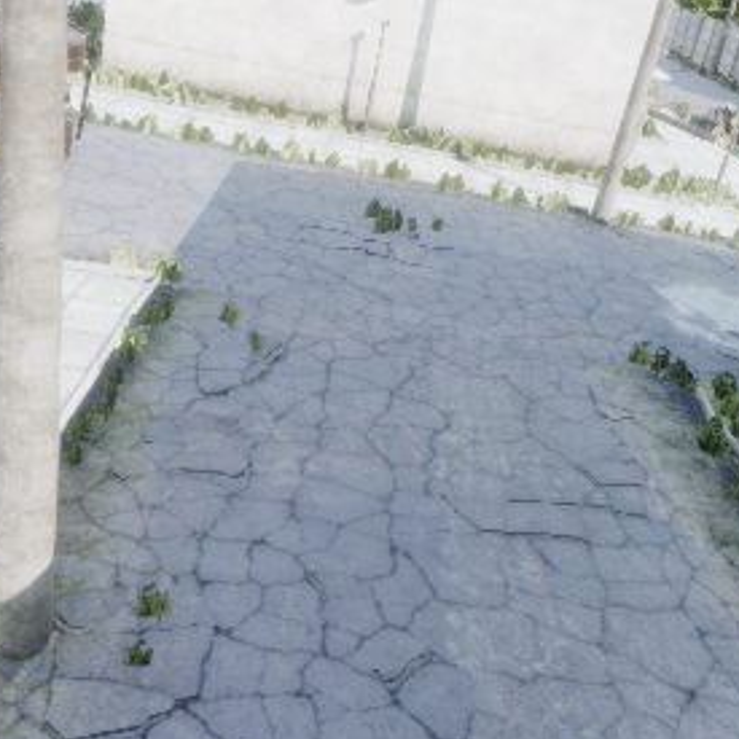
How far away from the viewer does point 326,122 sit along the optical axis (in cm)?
2600

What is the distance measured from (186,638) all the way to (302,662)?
1045mm

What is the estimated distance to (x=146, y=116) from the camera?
2128cm

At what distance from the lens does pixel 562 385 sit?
13.5m

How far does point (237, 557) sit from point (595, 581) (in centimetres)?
388

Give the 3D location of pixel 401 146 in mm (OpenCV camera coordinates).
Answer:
(980, -6636, 24734)

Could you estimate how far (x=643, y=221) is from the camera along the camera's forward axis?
22435 mm

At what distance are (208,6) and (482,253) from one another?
12.8m

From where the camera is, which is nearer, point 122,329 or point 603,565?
point 603,565

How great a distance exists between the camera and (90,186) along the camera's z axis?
17.4 m

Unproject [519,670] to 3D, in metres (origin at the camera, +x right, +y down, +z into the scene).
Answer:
(1.43, 2.78, 8.30)

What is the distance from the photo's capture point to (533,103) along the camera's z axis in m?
25.7

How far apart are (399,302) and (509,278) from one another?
3146 millimetres

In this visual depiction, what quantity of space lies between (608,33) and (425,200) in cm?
907

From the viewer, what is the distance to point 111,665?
7536 mm

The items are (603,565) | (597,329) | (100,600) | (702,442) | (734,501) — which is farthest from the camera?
(597,329)

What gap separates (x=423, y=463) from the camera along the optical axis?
1095cm

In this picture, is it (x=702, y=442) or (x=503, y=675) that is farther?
(x=702, y=442)

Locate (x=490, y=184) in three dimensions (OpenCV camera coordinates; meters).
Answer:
(3.20, -4.94, 22.11)

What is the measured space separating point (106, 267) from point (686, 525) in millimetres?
9487

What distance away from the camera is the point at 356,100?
84.9 ft

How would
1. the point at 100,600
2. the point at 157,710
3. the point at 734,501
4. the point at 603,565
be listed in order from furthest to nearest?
the point at 734,501 → the point at 603,565 → the point at 100,600 → the point at 157,710

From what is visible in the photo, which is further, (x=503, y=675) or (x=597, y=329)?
(x=597, y=329)
